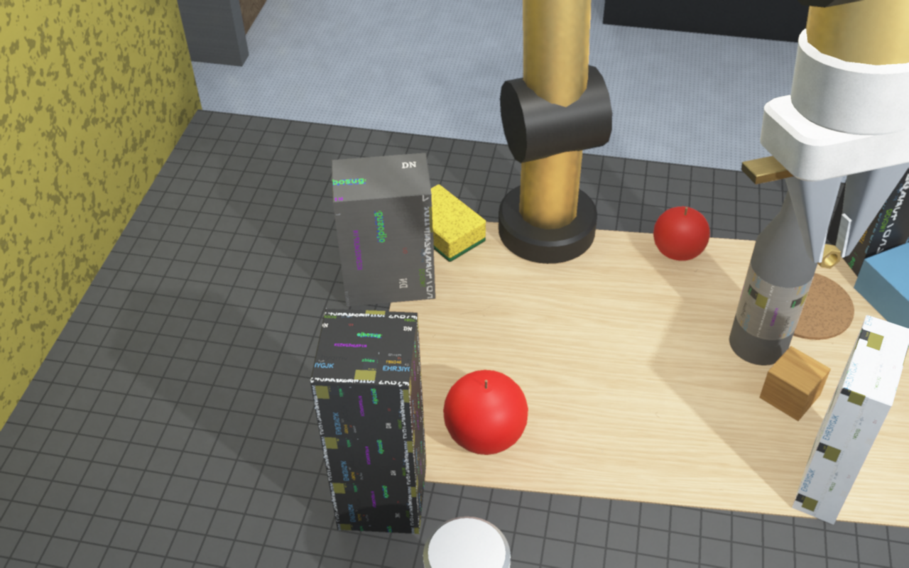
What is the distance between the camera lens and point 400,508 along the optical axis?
886 millimetres

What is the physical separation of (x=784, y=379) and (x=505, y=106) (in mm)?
392

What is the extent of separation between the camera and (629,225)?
3.919ft

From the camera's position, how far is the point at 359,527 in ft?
2.999

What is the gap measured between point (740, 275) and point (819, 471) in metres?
0.306

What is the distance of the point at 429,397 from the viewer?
102.2cm

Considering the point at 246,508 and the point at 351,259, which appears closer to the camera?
the point at 246,508

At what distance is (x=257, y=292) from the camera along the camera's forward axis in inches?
44.39

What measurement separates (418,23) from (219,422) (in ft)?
7.285

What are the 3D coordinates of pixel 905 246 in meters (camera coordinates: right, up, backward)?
(0.483, 0.041, -1.097)

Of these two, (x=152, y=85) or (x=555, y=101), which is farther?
(x=152, y=85)

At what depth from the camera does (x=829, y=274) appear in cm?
113.2

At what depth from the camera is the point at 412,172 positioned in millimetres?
1026

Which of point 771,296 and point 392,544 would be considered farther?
point 771,296

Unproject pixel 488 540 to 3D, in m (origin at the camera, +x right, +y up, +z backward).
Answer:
(0.026, -0.195, -0.777)

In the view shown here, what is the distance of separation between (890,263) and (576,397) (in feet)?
1.211

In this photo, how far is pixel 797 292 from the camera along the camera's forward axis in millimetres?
967
